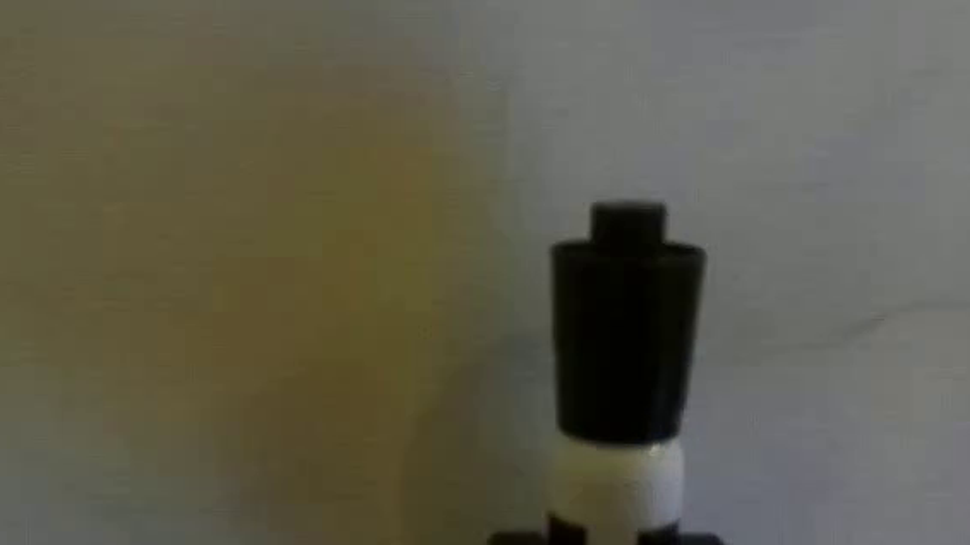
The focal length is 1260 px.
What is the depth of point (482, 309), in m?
0.171
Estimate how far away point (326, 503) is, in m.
0.177
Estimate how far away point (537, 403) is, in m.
0.175
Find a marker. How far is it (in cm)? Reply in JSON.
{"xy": [624, 275], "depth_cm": 14.3}
